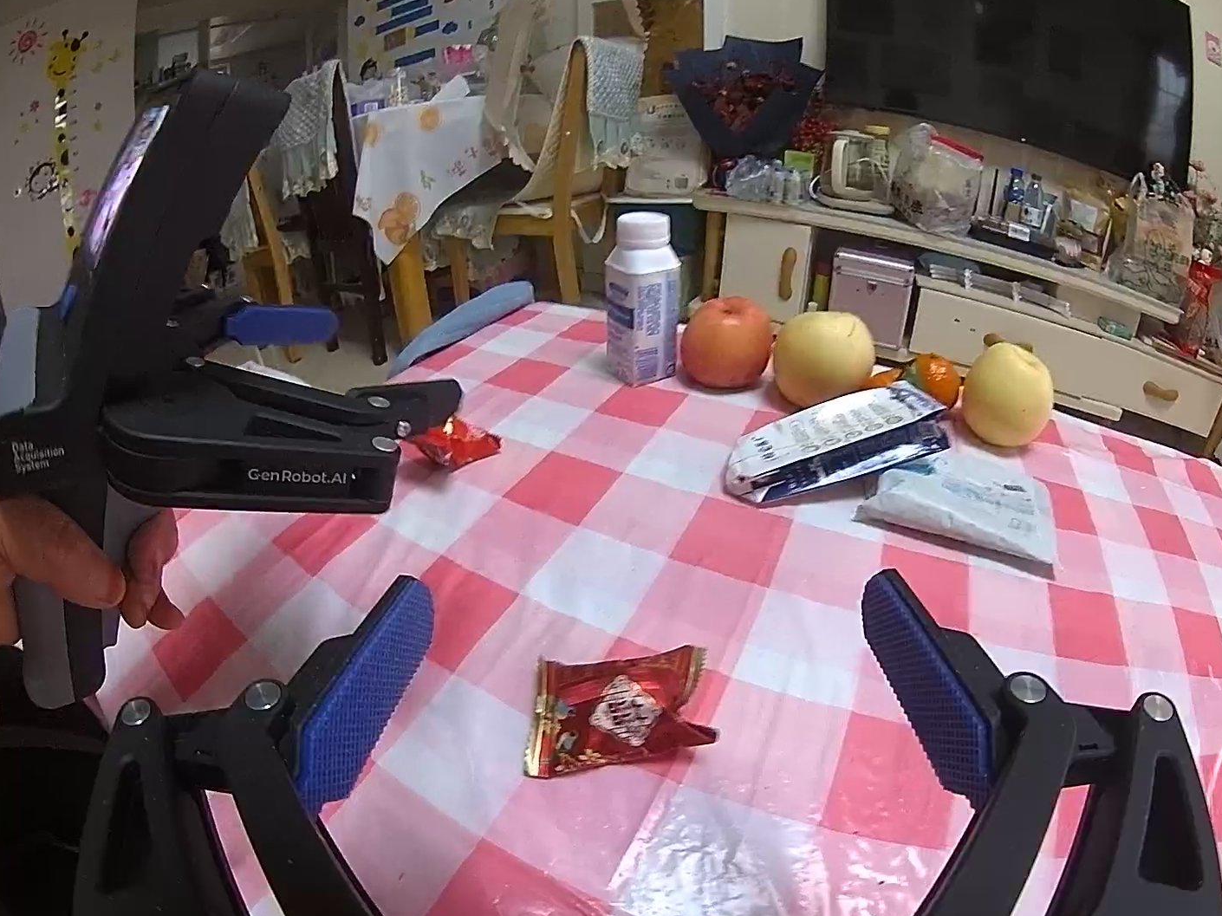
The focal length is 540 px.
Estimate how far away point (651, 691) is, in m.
0.179
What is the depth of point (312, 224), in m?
1.402
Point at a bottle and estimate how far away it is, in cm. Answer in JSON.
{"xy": [640, 269], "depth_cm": 38.7}
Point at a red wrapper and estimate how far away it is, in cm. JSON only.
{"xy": [597, 715], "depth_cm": 17.6}
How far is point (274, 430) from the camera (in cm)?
11.3
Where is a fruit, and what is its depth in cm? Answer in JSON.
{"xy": [727, 340], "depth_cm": 40.9}
